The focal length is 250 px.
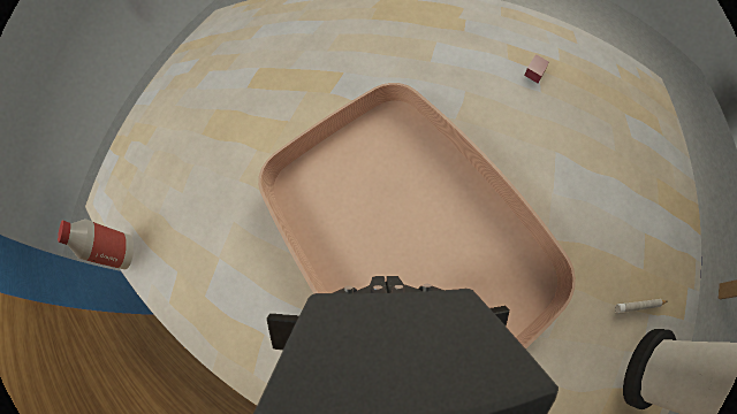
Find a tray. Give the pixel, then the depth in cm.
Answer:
(412,211), 20.7 cm

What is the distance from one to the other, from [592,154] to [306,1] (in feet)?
1.778

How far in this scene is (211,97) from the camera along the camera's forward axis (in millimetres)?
319

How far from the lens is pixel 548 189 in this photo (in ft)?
0.636

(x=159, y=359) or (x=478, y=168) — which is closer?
(x=478, y=168)

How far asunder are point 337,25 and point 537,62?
0.956 feet

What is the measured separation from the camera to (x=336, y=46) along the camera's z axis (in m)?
0.300

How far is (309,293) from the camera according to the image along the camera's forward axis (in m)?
0.201

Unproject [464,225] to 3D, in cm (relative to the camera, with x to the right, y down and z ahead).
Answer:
(7.8, 1.5, 19.5)

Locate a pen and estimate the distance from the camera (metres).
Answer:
(633, 306), 0.131 metres

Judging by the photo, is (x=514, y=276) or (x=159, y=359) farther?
(x=159, y=359)

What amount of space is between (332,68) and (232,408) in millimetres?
745

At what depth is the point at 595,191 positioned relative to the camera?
0.600 ft

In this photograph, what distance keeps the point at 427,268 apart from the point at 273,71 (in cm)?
32.2

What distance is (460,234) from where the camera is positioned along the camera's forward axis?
19.4 cm

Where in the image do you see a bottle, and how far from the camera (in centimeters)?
(97, 243), 19.2 centimeters

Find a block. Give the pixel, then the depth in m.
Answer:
[536, 68], 0.224 m

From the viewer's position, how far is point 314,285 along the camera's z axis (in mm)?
179

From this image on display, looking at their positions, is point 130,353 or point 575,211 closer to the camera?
point 575,211

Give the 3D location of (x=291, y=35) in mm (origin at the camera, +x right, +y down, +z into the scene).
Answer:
(-126, -282, 334)

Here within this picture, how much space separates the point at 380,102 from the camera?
0.247m
